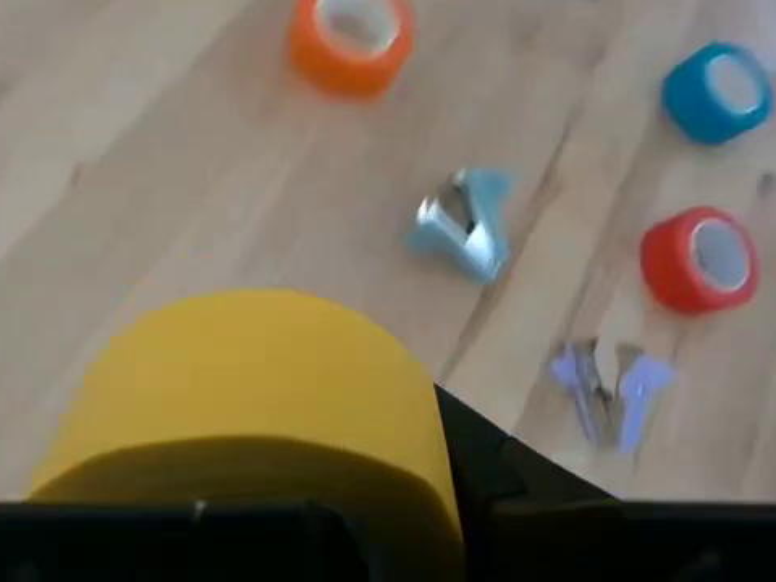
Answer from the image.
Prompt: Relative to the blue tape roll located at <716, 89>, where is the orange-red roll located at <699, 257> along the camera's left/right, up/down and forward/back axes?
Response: 3.5 centimetres left / 10.8 centimetres down / 3.3 centimetres back

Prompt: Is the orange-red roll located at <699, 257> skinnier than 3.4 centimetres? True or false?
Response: False

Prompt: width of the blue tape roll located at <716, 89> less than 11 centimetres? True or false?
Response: True

